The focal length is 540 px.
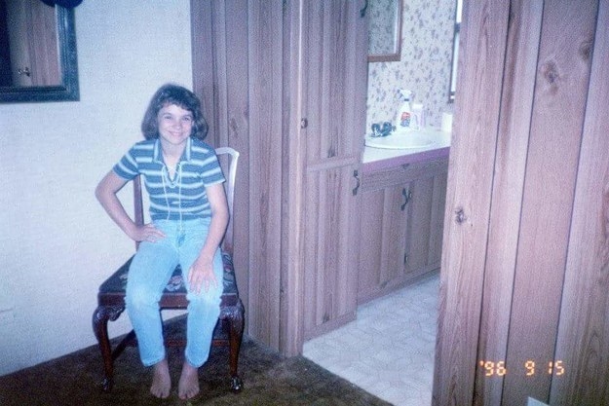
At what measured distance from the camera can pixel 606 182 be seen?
1.44m

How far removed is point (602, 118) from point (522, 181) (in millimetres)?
272

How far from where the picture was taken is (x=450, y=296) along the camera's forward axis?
5.89ft

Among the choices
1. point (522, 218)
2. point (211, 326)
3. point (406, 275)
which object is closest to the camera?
point (522, 218)

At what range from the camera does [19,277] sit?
2352mm

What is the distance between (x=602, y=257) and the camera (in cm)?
147

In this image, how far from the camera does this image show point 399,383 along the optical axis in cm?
245

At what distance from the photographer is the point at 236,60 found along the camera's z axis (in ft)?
8.13

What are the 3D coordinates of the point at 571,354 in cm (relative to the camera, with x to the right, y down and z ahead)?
(78, 44, 158)

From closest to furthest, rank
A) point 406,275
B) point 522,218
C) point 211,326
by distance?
point 522,218
point 211,326
point 406,275

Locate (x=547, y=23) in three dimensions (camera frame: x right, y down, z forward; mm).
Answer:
(659, -487, 1470)

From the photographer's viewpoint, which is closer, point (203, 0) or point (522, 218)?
point (522, 218)

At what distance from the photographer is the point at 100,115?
2.44 m

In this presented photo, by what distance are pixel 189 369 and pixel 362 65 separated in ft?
5.24

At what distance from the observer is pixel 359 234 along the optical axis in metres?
2.93

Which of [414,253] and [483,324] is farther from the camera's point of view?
[414,253]

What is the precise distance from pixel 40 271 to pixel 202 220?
2.51 feet

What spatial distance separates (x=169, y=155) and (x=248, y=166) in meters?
0.41

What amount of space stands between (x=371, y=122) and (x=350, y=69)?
111 centimetres

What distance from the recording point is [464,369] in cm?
181

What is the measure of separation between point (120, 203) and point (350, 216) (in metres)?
1.12

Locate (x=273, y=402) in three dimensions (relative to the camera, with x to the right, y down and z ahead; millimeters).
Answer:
(-130, 835, 2262)
